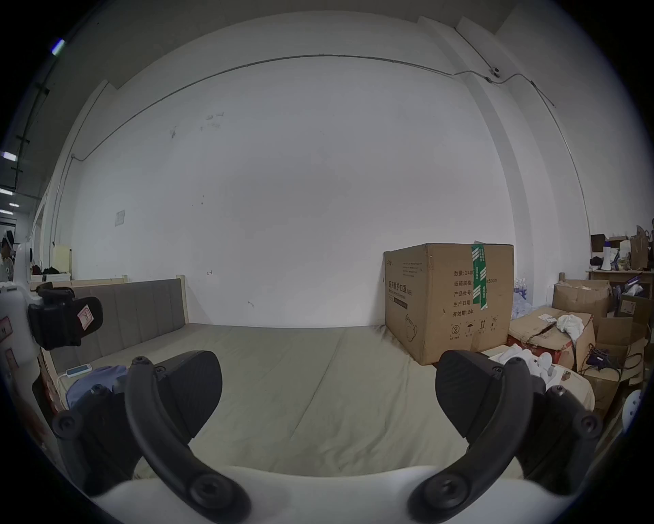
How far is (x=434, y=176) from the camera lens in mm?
1264

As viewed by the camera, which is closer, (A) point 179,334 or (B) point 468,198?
(A) point 179,334

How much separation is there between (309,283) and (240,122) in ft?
4.899

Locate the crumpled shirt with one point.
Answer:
(93,381)

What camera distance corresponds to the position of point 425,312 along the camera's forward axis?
677 mm

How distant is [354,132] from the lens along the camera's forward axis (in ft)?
4.209

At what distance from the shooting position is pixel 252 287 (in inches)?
49.90

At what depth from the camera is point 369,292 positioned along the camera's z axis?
1.269 meters

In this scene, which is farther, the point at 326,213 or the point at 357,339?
the point at 326,213

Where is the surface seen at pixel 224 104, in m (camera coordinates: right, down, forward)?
(-1.001, -1.536, 1.293)

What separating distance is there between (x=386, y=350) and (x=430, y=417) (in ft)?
1.543

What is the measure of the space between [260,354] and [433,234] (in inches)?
52.60

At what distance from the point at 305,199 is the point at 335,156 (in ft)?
1.343

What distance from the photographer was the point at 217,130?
128.4 cm

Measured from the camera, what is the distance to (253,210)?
1276 mm

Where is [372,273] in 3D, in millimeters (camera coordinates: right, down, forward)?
(306, 78, 1271)

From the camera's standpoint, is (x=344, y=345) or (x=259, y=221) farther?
(x=259, y=221)

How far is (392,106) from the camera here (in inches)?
50.14
